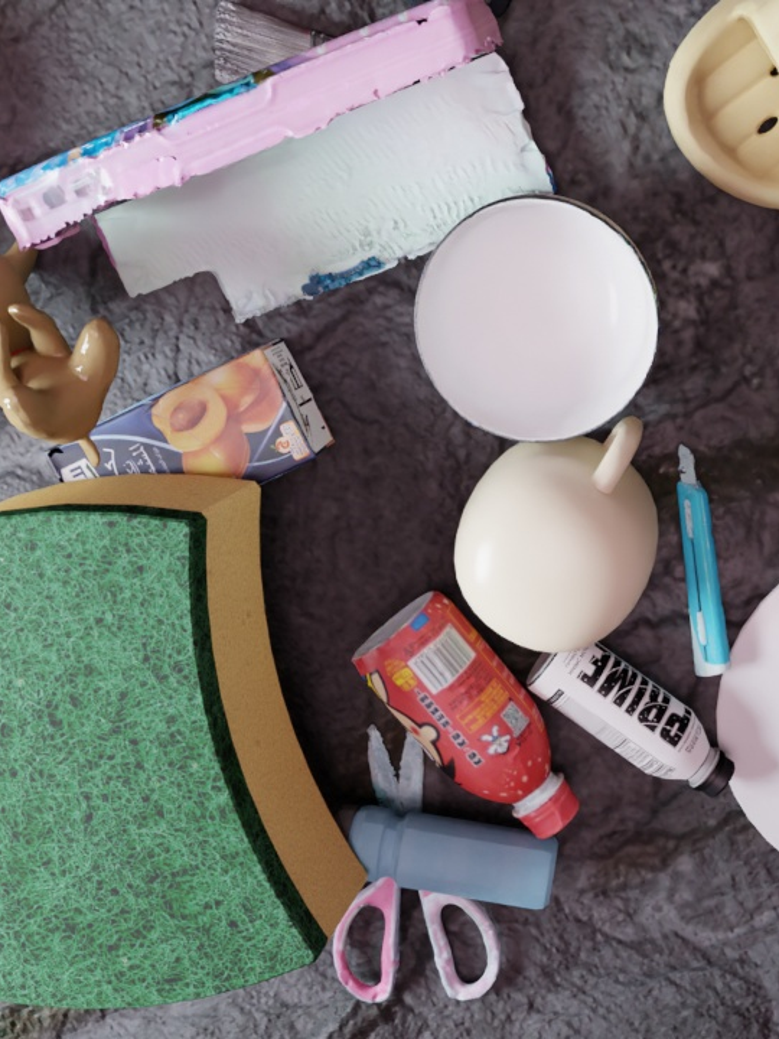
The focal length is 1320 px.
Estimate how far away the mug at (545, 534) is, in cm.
63.5
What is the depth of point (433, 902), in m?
0.731
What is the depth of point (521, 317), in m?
0.595
